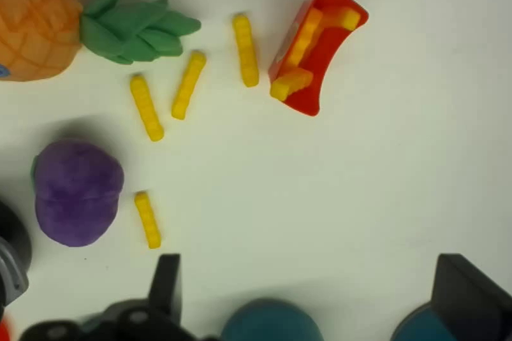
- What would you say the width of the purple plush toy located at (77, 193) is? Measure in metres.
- 0.064 metres
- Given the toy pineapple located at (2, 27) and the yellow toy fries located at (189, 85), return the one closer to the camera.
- It looks like the toy pineapple is nearer.
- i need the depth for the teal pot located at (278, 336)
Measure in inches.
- It's about 16.8 inches away.
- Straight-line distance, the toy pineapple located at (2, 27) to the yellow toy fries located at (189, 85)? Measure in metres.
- Somewhere around 0.140 metres.
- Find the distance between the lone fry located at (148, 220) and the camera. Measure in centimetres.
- It's about 42.1 centimetres away.
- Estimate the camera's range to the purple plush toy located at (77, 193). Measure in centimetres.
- Around 35.2 centimetres.
